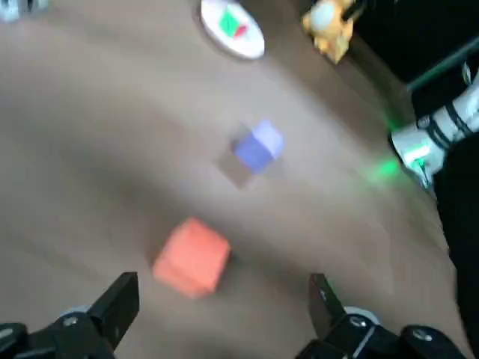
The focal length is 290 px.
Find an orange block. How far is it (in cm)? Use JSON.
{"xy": [191, 256], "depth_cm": 33.8}
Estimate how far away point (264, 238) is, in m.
0.493
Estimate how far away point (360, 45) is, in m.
1.352
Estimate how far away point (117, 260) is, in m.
0.343
